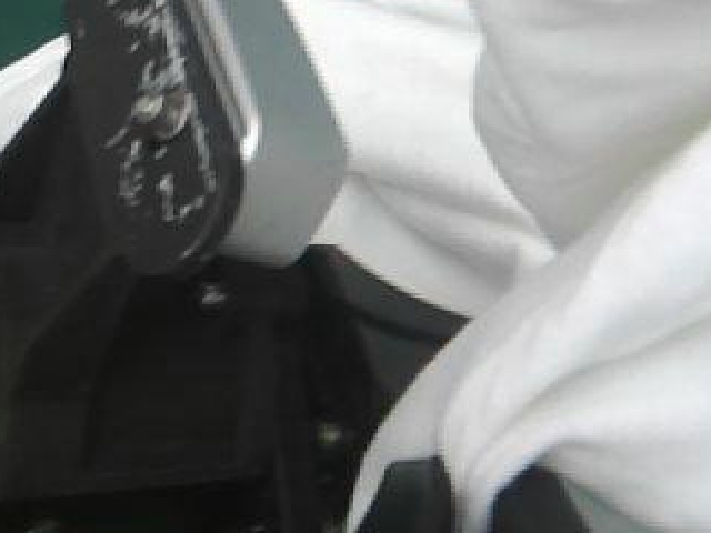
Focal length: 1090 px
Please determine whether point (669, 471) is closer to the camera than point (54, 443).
Yes.
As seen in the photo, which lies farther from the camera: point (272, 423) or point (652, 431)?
Point (272, 423).
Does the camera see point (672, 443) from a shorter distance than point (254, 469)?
Yes.
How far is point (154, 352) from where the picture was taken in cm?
Approximately 18.2 cm.
